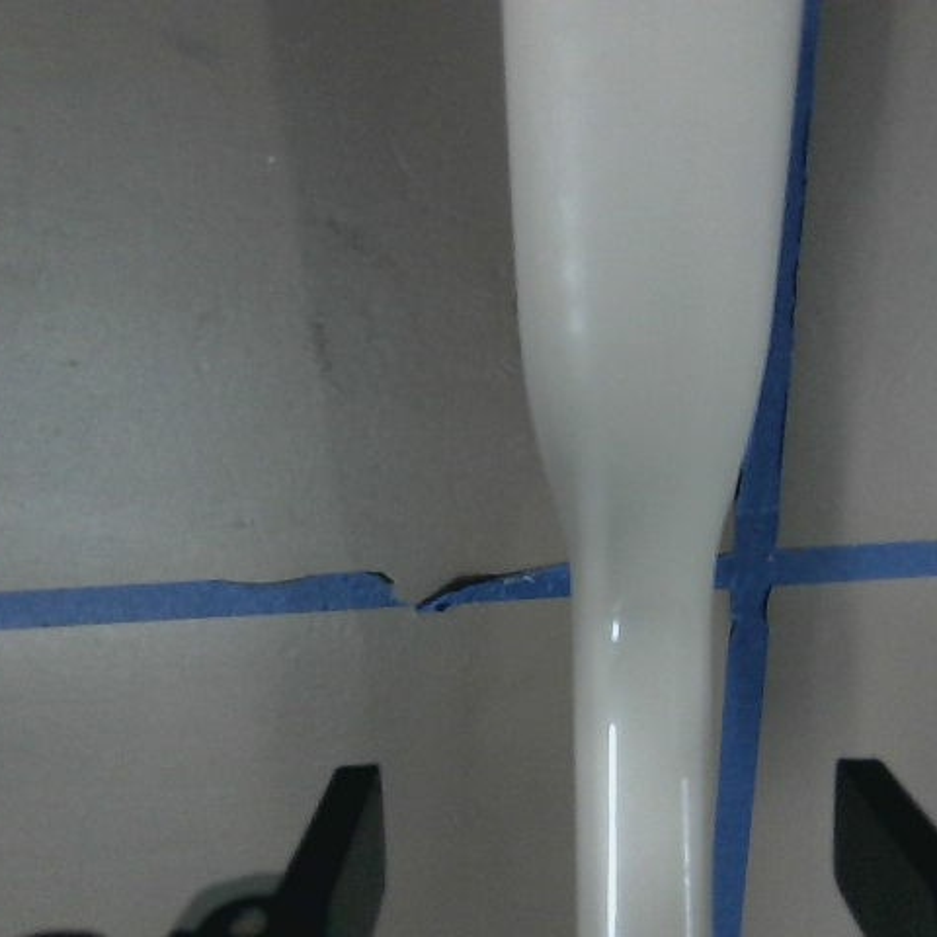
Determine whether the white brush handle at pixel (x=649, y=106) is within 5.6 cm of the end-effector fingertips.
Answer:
no
